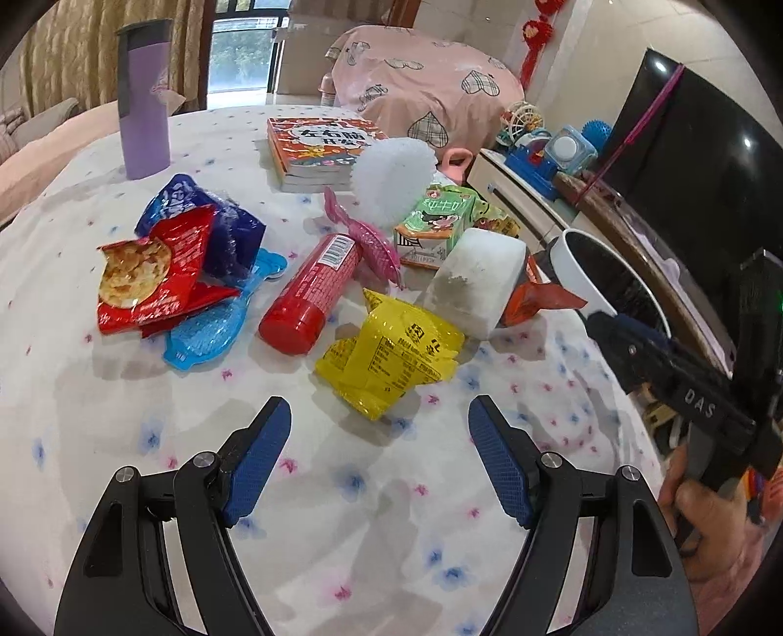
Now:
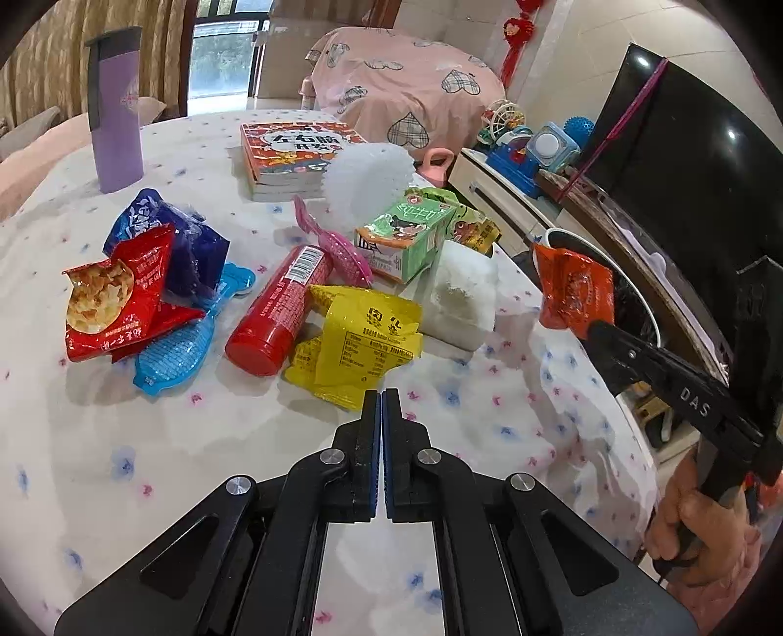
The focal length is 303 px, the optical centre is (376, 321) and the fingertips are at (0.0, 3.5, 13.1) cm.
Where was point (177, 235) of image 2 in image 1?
[215, 217]
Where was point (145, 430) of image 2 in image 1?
[174, 404]
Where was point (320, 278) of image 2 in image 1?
[351, 264]
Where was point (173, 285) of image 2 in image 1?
[208, 266]
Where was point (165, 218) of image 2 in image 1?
[200, 202]
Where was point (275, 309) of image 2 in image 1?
[310, 290]
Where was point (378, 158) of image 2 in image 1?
[406, 153]
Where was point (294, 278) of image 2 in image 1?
[327, 263]
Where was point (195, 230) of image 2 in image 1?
[232, 213]
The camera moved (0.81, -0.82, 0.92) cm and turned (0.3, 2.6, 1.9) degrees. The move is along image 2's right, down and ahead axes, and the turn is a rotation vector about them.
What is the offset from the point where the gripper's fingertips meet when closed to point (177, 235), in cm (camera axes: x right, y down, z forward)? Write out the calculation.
Match in image 1: (215, 217)
Lens distortion: too large to triangulate
Depth ≈ 12.9 cm
Right of the camera ≈ -10.5 cm
Down from the camera ≈ -4.5 cm
From the fingertips = (right, down, depth) - fingertips = (-10.5, -4.5, 12.9) - (0.0, 3.5, 13.1) = (-10.5, -8.0, -0.2) cm
Between the fingers? no
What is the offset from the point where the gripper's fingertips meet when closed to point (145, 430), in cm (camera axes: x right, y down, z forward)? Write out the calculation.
Match in image 1: (174, 404)
Lens distortion: too large to triangulate
Depth ≈ 11.3 cm
Right of the camera ≈ -11.8 cm
Down from the camera ≈ 5.6 cm
From the fingertips = (right, down, depth) - fingertips = (-11.8, 5.6, 11.3) - (0.0, 3.5, 13.1) = (-11.8, 2.1, -1.8) cm
Between the fingers? no
